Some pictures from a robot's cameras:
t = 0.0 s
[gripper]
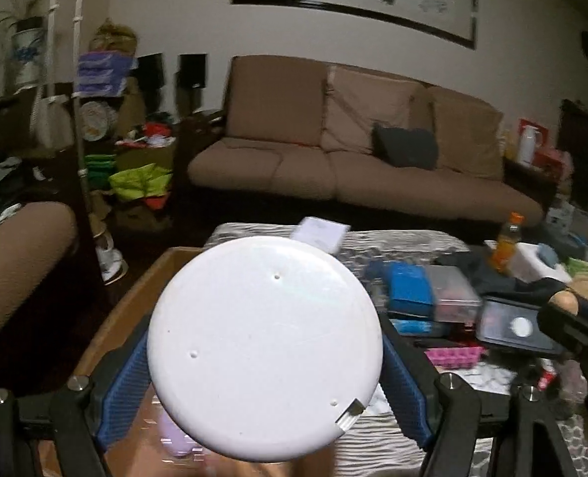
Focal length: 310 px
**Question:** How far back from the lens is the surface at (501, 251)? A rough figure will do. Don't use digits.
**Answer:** two feet

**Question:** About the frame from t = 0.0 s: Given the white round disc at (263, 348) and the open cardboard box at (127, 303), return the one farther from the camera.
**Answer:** the open cardboard box

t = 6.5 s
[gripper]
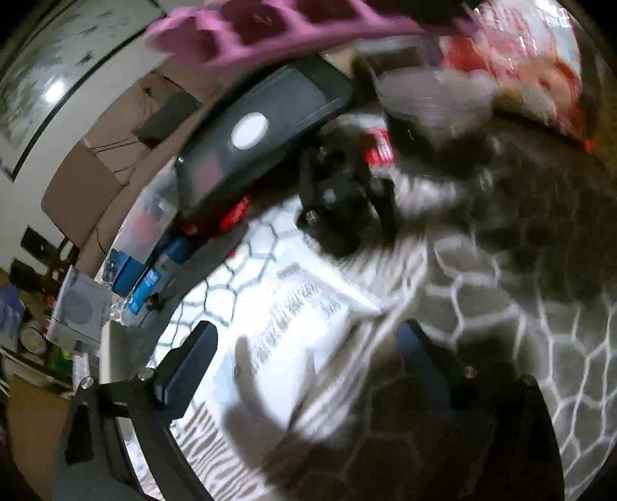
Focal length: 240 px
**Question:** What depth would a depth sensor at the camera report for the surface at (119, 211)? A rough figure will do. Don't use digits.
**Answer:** three feet

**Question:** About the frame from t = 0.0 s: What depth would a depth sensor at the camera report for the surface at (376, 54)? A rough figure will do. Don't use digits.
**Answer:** six feet

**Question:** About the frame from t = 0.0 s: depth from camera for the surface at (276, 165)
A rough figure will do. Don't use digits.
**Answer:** four feet

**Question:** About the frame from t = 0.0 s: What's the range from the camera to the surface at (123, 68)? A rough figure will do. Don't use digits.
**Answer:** five feet

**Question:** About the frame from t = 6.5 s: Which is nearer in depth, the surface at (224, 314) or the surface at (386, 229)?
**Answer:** the surface at (386, 229)

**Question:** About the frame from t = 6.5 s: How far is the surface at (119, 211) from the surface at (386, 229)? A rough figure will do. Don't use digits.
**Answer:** four feet

